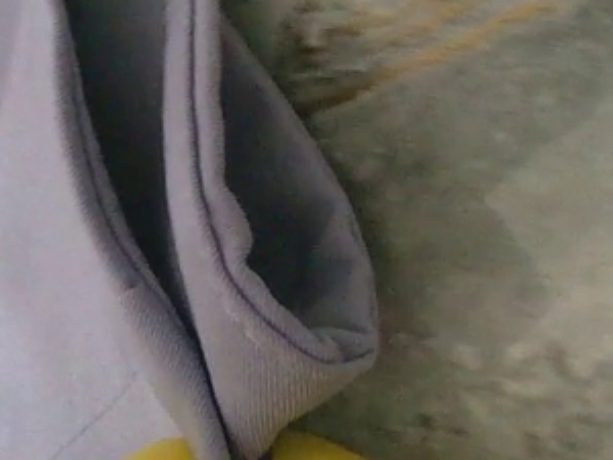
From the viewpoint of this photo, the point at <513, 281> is 0.092 metres away.
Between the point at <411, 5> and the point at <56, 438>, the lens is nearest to the point at <411, 5>.
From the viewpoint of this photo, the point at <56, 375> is 0.134 metres away.
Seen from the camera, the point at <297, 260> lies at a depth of 0.105 metres.
